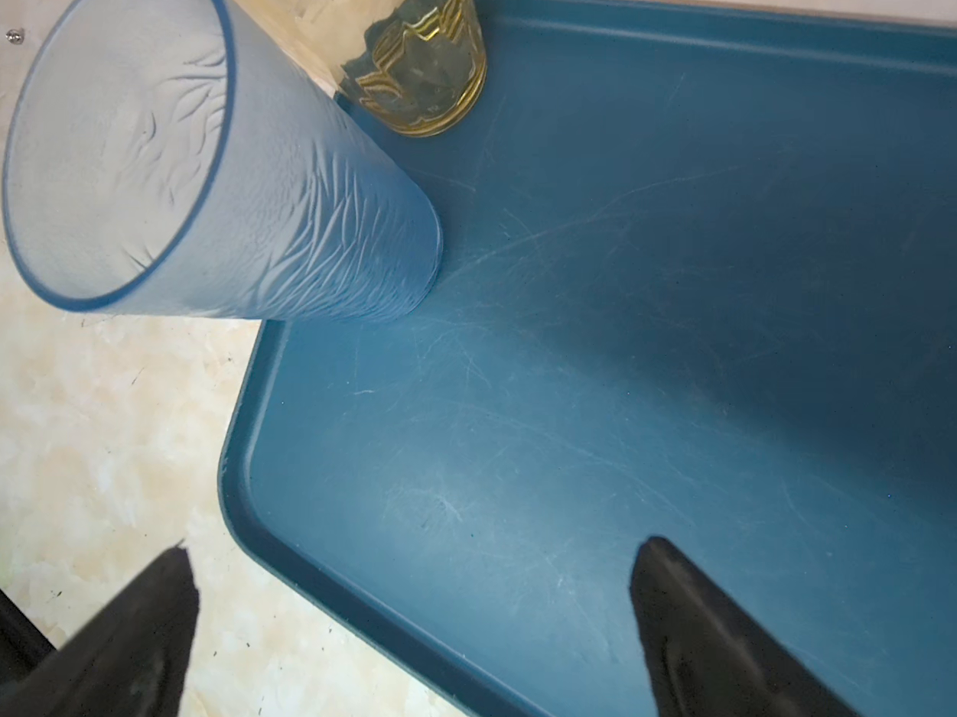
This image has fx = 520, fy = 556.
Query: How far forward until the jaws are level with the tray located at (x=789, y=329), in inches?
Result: 4 in
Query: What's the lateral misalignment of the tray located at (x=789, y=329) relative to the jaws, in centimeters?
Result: 13 cm right
